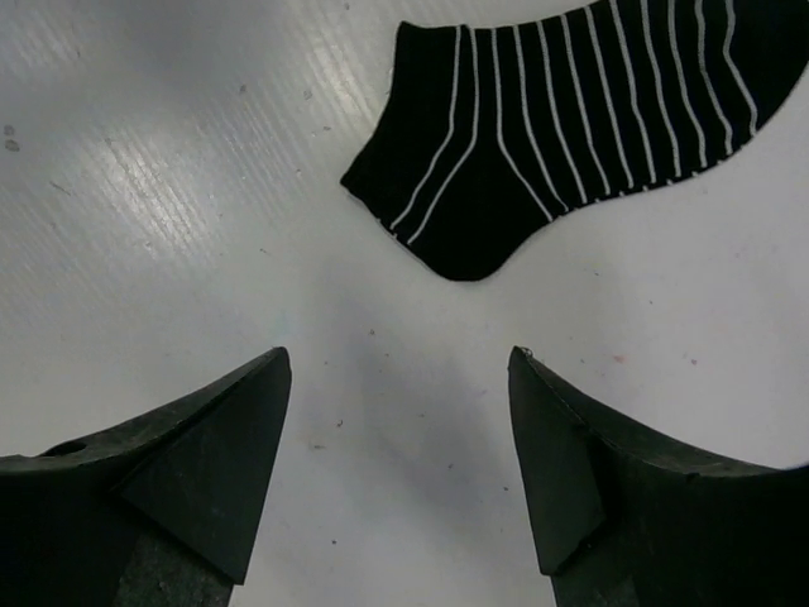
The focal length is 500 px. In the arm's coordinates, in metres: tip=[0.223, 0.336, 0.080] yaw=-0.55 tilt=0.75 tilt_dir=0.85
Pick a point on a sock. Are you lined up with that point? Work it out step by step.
Sock: pixel (515, 127)
Where the gripper would land if lowered straight down: (380, 323)
Offset right in the image ~ 0.056 m
Offset up in the image ~ 0.081 m
Image right, in the arm's axes = (cos(yaw), sin(yaw)) = (cos(-0.55), sin(-0.55)) = (0.853, -0.523)
Image up, in the arm's axes = (-sin(yaw), cos(yaw)) = (0.523, 0.853)
Move = offset right * image right + offset up * image up = 0.056 * (0.853, -0.523) + 0.081 * (0.523, 0.853) = (0.090, 0.040) m
Goal = tip + move = (0.223, 0.336) + (0.090, 0.040) = (0.313, 0.376) m
Length of the move = sqrt(0.090**2 + 0.040**2) = 0.098 m
Lined up (within 0.02 m)? 0.098 >= 0.02, so no
